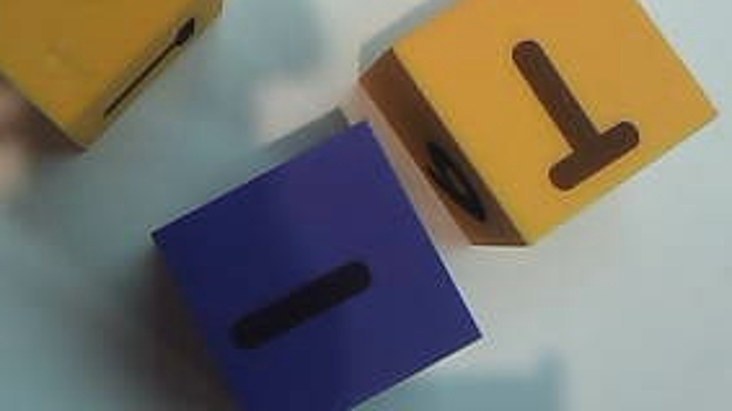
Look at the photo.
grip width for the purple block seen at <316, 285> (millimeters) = 49
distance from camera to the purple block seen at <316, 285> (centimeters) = 24.0
